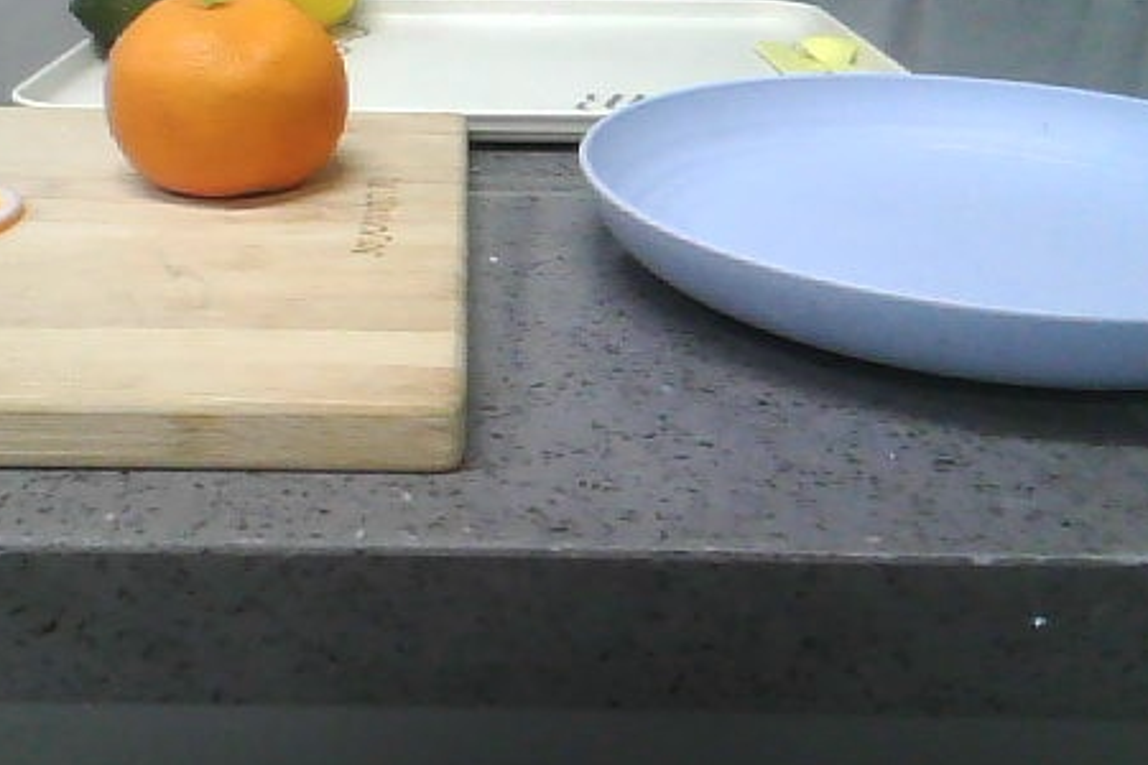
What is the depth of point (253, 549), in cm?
24.5
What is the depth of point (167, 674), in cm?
25.5
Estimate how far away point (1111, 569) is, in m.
0.243
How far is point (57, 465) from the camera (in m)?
0.265
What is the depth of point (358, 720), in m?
0.283
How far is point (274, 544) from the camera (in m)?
0.245
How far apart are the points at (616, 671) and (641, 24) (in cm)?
53.2
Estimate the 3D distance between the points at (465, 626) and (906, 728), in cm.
11.0
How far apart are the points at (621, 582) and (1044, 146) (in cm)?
29.1
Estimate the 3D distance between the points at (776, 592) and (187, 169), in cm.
21.0
